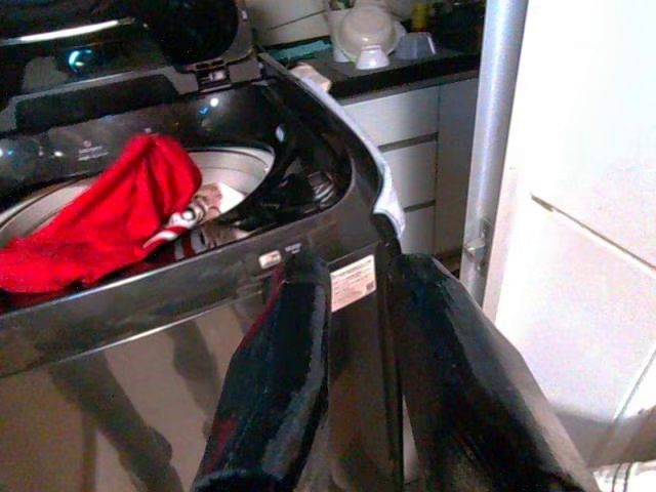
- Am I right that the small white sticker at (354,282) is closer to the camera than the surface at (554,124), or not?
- No.
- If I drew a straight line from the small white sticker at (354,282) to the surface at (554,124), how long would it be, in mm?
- 204 mm.
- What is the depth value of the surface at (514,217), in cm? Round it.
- 31 cm.
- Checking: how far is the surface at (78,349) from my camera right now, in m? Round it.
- 0.32 m.
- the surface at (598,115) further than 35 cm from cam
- No.
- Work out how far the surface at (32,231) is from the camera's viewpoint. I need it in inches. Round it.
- 23 in.
